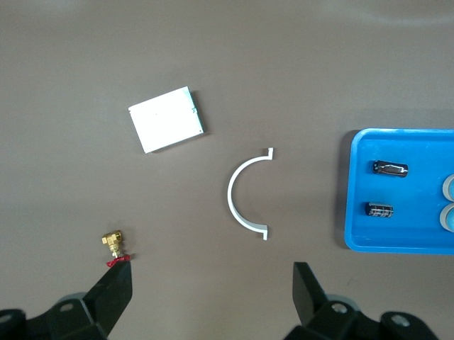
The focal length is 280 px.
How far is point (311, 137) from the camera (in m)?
0.590
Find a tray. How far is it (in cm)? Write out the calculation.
Position in the image: (413, 230)
Edge pixels: (399, 252), (401, 128)
Apparent span = sqrt((401 - 399)^2 + (252 - 128)^2) = 124 px
Actual span: about 26.1 cm
Distance = focal length * actual span / apparent span = 280 * 26.1 / 124 = 58.9 cm
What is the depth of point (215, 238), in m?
0.627
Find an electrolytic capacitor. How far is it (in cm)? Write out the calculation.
Position in the image: (380, 166)
Edge pixels: (372, 166), (408, 171)
Apparent span = sqrt((408 - 372)^2 + (171 - 166)^2) = 36 px
Actual span: about 7.1 cm
Distance = focal length * actual span / apparent span = 280 * 7.1 / 36 = 55.2 cm
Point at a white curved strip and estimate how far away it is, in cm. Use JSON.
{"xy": [259, 228], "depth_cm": 59.9}
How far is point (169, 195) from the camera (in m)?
0.618
